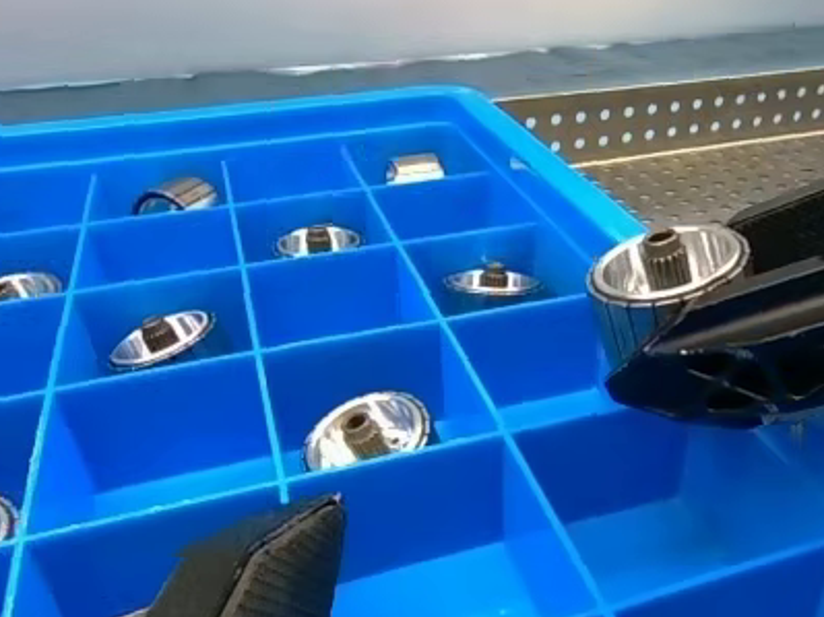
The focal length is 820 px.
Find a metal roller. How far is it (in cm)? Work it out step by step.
Pixel: (643, 279)
Endpoints: (597, 320), (723, 227)
Size in pixels = sqrt((723 - 597)**2 + (320 - 227)**2) = 157 px
True size ~ 3.6 cm
Depth = focal length * true size / size in pixels = 820 * 3.6 / 157 = 18.8 cm
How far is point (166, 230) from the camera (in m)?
0.292
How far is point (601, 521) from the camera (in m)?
0.221
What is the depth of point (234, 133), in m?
0.341
